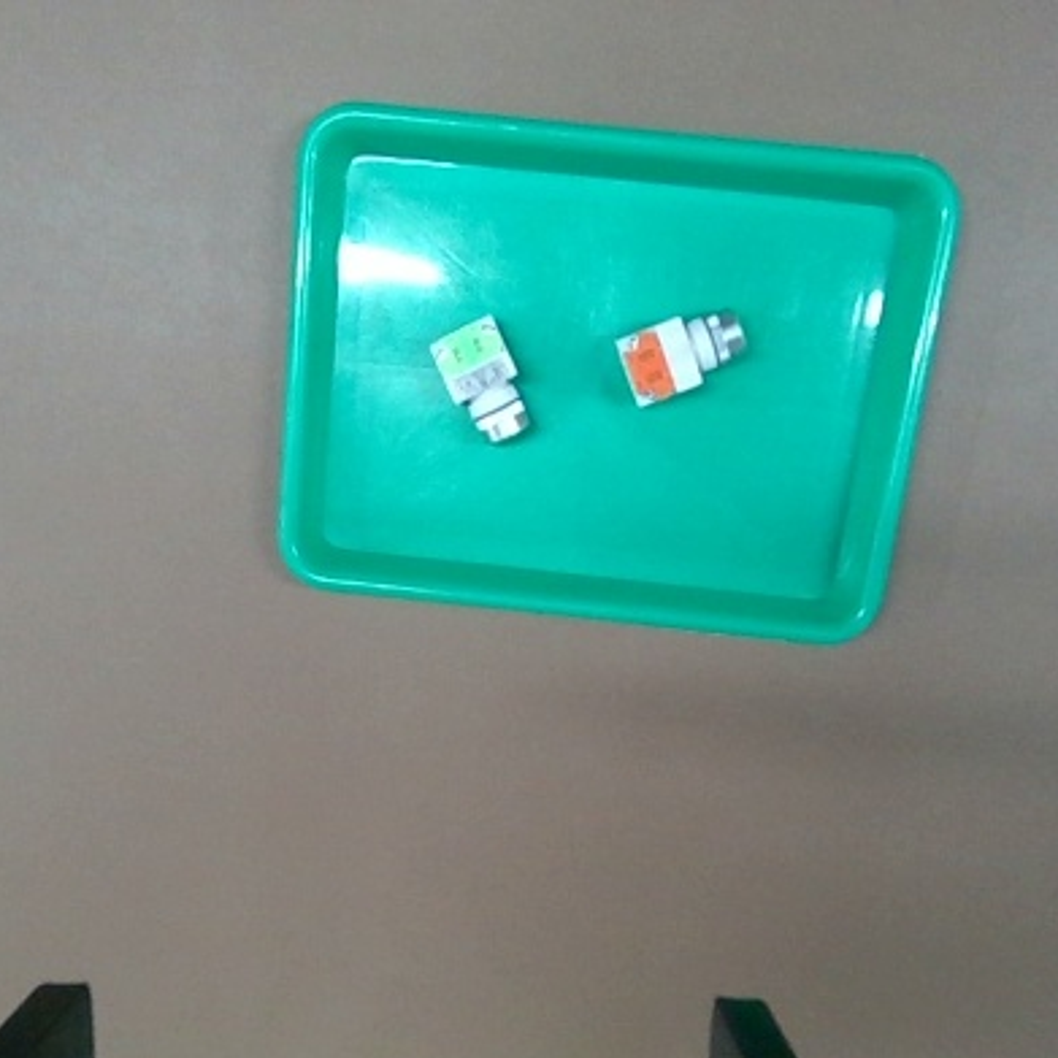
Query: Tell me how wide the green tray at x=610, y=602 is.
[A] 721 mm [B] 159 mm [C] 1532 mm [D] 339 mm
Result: D
